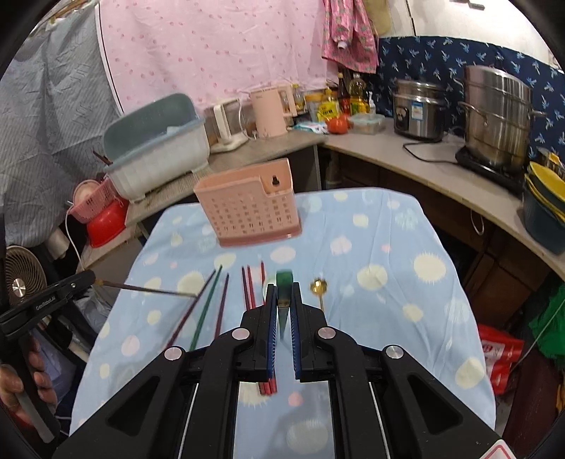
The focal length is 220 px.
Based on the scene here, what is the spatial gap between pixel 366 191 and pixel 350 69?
0.99 metres

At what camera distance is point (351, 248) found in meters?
0.39

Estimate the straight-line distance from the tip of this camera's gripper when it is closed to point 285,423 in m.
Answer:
0.20

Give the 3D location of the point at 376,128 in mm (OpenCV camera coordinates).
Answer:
(406, -479, 813)

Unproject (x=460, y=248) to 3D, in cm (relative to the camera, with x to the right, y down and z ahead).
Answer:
(65.2, 3.9, 61.8)

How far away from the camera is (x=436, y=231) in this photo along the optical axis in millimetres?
650

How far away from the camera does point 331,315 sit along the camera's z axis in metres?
0.30

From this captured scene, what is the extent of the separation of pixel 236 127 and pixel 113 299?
91.5cm

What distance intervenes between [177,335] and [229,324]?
3.96 inches

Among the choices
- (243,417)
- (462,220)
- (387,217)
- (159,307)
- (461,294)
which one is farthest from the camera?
(462,220)

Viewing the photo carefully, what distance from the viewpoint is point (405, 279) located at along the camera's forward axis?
31.4 cm

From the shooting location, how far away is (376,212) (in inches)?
17.46

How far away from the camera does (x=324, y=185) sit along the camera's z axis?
1.06 m

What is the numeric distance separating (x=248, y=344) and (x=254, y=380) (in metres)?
0.01

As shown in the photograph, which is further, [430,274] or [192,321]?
[192,321]

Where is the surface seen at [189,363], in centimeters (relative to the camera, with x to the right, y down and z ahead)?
(-3.3, 4.3, 6.2)

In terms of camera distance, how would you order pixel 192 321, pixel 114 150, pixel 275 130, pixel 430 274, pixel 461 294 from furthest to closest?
pixel 275 130 → pixel 114 150 → pixel 192 321 → pixel 430 274 → pixel 461 294

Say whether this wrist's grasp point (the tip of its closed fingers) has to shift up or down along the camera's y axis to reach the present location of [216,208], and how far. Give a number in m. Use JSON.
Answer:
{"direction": "up", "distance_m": 0.093}

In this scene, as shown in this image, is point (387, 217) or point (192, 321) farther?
point (387, 217)

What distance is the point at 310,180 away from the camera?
1005mm

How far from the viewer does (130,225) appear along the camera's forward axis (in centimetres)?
57.1

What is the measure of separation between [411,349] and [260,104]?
96.9 cm

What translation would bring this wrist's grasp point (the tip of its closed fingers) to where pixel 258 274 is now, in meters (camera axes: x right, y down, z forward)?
(-0.048, 0.030, 0.265)

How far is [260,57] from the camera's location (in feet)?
2.64

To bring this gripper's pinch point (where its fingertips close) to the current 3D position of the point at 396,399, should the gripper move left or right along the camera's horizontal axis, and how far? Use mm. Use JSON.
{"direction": "right", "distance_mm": 30}

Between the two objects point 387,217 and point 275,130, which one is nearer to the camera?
point 387,217

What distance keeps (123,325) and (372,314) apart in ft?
1.54
